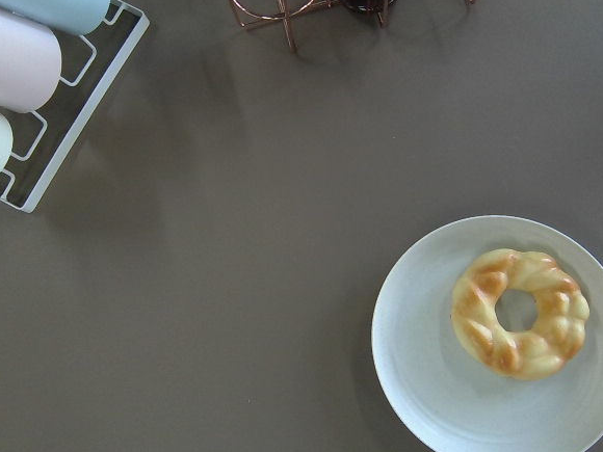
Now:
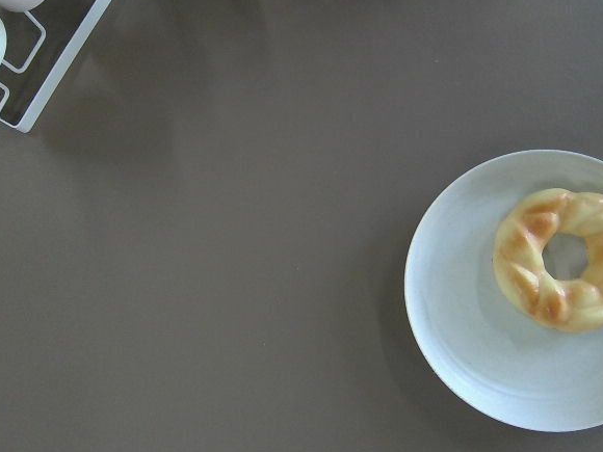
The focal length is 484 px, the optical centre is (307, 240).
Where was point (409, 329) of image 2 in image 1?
[378, 382]
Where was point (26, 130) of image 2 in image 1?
[30, 210]
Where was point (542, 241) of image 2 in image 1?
[493, 298]
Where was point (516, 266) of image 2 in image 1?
[471, 321]
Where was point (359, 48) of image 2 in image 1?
[325, 128]
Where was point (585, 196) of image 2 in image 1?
[529, 256]
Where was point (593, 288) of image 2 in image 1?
[541, 339]
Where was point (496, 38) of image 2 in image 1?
[446, 116]
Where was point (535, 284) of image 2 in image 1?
[489, 337]
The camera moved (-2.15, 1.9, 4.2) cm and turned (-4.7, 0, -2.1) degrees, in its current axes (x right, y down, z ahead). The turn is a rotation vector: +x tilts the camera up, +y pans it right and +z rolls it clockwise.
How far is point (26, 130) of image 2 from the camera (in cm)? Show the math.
Match in image 1: (30, 210)
Lens distortion: small
Corrected for the turn = (30, 210) rotated by (4.7, 0, 2.1) degrees = (29, 160)
Disparity in y = 160 - 130 = 30 px
Pixels from centre = 160 - 240 = -80 px
Depth = (focal length * move down - pixels from centre * move ahead) / disparity = (484 * 1.9 - (-80) * 4.2) / 30 = (919.6 - (-336)) / 30 = 1255.6 / 30 = 41.9 cm
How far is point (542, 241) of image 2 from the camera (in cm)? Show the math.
Match in image 1: (493, 298)
Lens distortion: small
Corrected for the turn = (493, 298) rotated by (4.7, 0, 2.1) degrees = (490, 265)
Disparity in x = 490 - 542 = -52 px
Pixels from centre = 490 - 307 = 183 px
Depth = (focal length * move right - pixels from centre * move ahead) / disparity = (484 * (-2.15) - 183 * 4.2) / (-52) = (-1040.6 - 768.6) / (-52) = -1809.2 / (-52) = 34.8 cm
